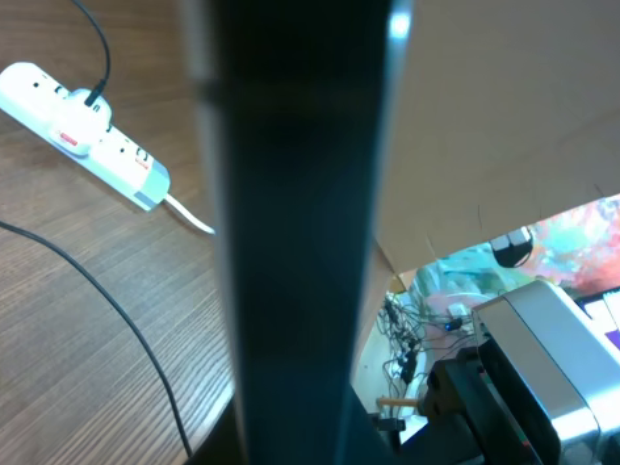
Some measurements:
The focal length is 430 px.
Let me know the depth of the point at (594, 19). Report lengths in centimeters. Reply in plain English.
The point at (594, 19) lies at roughly 65.8 cm from the camera.
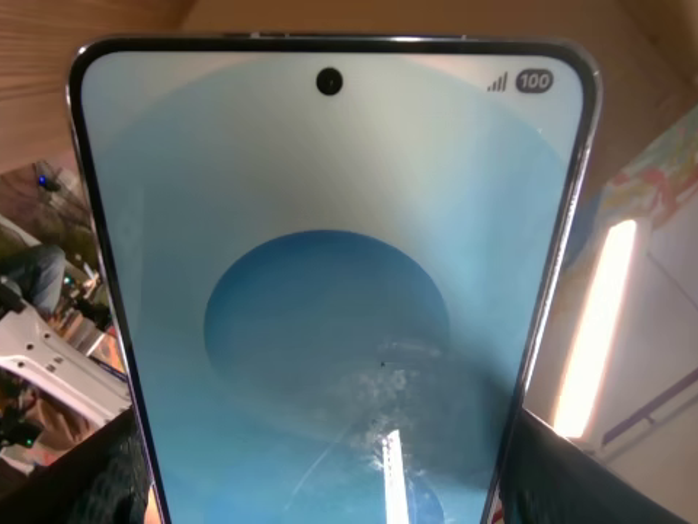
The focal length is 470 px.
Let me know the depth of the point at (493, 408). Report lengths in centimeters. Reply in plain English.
The point at (493, 408) lies at roughly 8.2 cm from the camera.
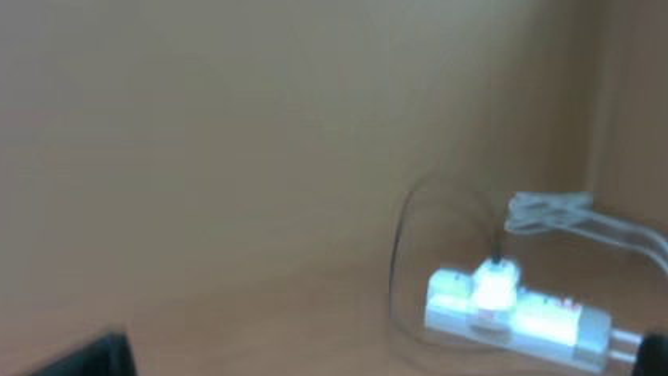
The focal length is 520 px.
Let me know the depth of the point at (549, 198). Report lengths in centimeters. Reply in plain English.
The point at (549, 198) lies at roughly 101.6 cm from the camera.
